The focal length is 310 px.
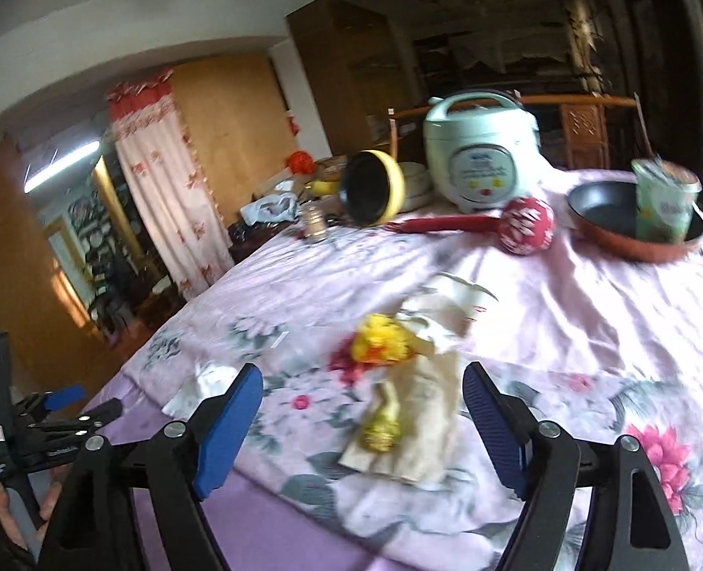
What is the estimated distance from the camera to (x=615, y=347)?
0.199 meters

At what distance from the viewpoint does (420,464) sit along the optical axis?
0.186 meters

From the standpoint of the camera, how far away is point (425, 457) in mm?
189

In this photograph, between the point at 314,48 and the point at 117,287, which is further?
the point at 117,287

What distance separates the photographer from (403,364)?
0.893ft

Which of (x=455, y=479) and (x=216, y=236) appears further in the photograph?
(x=216, y=236)

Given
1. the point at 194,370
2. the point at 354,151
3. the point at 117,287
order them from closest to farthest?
1. the point at 194,370
2. the point at 354,151
3. the point at 117,287

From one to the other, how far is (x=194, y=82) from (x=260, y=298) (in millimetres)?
2071

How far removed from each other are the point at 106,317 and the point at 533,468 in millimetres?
4307

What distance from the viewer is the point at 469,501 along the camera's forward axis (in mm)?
156

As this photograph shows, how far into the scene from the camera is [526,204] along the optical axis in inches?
13.53

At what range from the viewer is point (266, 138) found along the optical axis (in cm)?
225.4

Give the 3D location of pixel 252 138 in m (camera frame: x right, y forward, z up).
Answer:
(-0.783, 2.139, 1.141)

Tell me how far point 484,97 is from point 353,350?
50.5cm

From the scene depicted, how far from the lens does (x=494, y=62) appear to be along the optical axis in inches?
139.57

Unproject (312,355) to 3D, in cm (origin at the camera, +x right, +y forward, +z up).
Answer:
(-4.3, 33.3, -7.7)

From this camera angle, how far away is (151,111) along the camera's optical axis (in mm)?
1395

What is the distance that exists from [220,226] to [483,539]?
212.5 centimetres

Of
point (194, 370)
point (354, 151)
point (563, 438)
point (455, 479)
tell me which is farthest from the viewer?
point (354, 151)

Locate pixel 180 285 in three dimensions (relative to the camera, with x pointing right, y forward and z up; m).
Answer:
(-1.091, 1.760, -0.001)

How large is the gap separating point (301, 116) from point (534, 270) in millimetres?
2623

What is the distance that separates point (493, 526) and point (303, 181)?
2.336 metres

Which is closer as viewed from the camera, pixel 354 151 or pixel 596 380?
pixel 596 380
